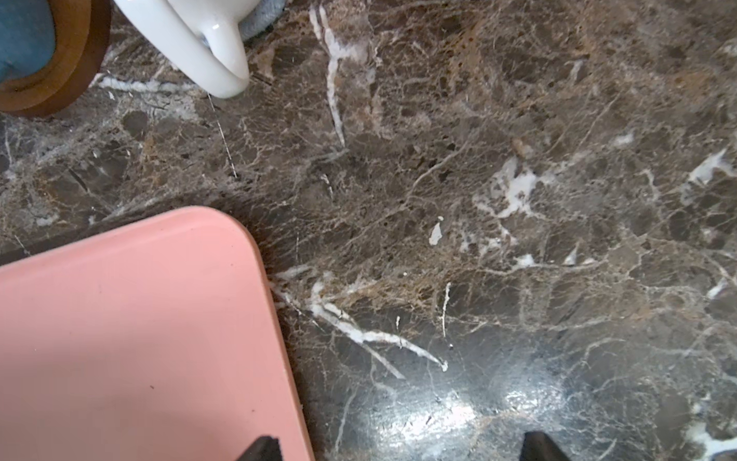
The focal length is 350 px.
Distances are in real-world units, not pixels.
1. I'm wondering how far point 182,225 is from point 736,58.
293 mm
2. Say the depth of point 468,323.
180 mm
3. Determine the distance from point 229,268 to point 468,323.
136 mm
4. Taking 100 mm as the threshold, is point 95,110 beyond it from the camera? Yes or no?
yes
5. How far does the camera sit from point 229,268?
205 mm
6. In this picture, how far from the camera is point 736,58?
155 mm
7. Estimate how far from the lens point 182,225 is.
208 mm
